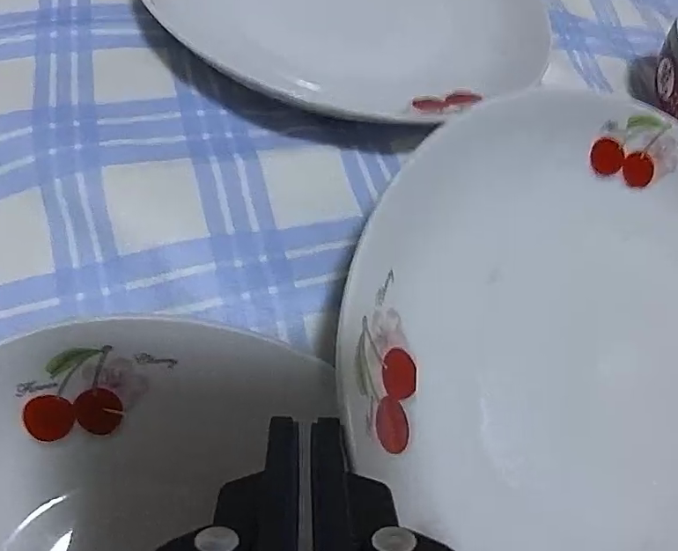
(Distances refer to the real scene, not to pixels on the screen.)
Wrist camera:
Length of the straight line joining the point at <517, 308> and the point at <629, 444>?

6.2 centimetres.

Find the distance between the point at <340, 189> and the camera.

17.5 centimetres.

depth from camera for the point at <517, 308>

16.3 centimetres.

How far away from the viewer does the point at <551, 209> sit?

17.0 centimetres.

